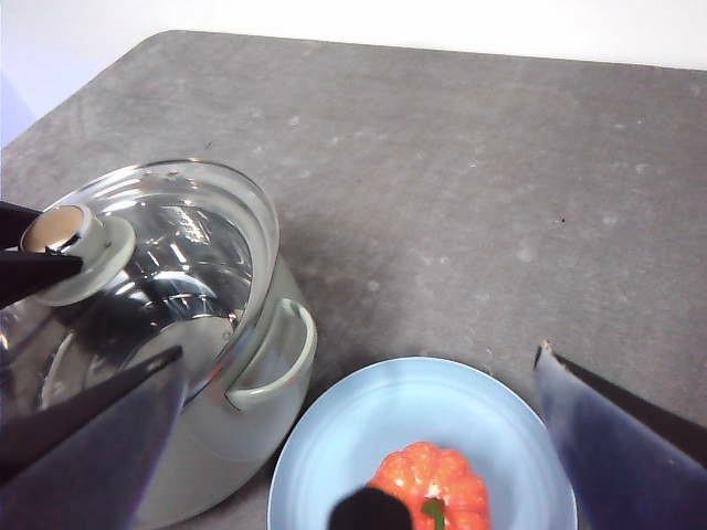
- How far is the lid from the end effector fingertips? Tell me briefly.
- roughly 33.5 cm
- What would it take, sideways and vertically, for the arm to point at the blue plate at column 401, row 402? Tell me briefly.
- 3.2 cm right and 17.2 cm down, then it's aligned.
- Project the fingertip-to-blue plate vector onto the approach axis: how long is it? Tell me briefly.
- It's 21.0 cm.
